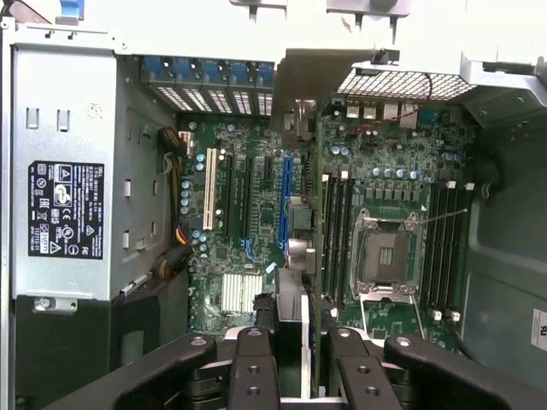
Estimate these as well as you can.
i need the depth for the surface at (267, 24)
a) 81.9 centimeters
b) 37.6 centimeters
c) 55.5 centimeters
b
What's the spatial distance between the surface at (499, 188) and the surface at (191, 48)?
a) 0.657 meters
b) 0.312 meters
b
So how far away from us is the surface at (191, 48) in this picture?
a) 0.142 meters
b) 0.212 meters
b
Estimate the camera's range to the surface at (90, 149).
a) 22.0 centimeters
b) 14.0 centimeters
a
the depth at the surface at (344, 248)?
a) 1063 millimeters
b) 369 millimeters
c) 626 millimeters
b
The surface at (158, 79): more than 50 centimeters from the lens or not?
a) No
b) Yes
a
